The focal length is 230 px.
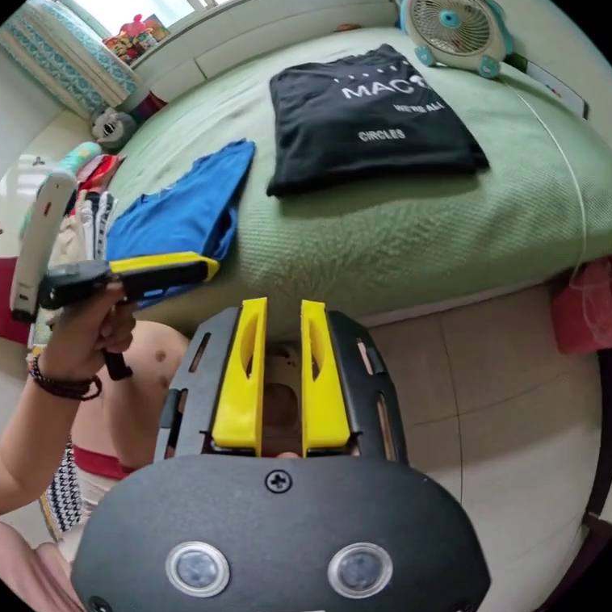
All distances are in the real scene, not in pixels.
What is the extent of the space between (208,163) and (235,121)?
7.42 inches

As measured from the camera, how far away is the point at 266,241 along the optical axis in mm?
285

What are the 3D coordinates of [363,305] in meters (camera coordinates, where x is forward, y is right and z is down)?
(0.296, 0.077, -0.001)

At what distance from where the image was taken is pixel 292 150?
25.8 cm

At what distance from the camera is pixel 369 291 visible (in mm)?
278

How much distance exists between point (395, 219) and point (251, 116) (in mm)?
471

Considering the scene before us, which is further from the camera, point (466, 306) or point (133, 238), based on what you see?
point (466, 306)

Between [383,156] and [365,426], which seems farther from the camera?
[383,156]

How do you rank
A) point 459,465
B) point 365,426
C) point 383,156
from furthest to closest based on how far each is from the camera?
1. point 459,465
2. point 383,156
3. point 365,426

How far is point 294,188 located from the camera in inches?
10.21

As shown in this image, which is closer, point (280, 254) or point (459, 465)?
point (280, 254)

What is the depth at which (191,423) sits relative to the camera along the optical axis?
0.059 m

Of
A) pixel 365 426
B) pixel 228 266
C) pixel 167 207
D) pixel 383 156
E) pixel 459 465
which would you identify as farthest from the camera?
pixel 459 465

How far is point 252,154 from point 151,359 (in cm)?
38.0

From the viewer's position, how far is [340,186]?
26.3 centimetres

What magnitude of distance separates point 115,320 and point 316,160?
281 mm

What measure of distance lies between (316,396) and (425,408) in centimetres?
66.4

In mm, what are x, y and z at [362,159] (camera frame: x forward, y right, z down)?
(233, 70, -173)

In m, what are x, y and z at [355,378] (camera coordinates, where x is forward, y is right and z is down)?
(0.078, 0.018, 0.026)

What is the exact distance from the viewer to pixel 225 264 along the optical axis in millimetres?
307

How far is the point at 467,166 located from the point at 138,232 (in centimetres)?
62.5

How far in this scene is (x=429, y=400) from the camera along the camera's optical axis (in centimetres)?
57.5

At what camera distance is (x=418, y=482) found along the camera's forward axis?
0.144 ft
